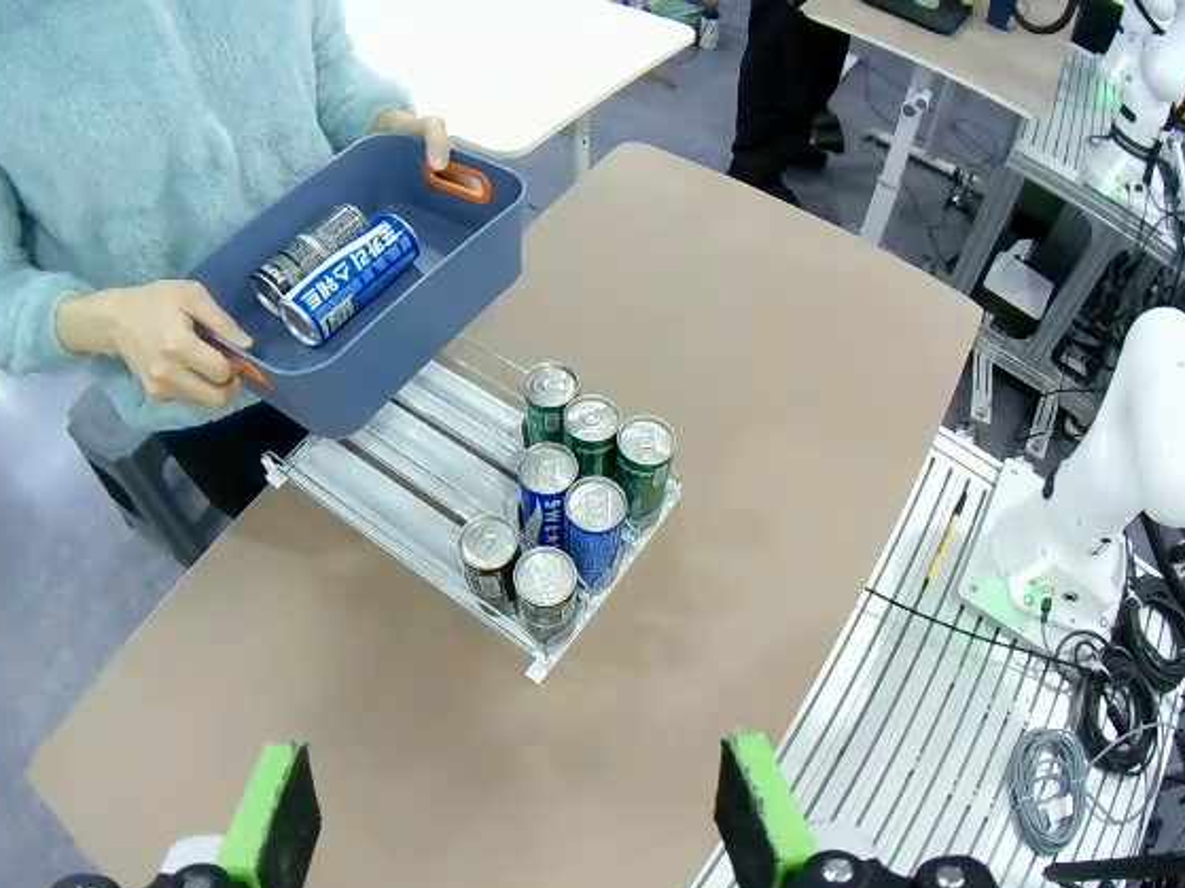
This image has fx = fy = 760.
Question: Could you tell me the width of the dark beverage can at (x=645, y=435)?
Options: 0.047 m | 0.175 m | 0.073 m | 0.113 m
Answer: 0.047 m

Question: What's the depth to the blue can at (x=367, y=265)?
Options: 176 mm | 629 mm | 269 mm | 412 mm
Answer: 629 mm

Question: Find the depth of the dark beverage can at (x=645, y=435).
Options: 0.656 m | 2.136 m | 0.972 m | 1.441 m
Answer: 0.656 m

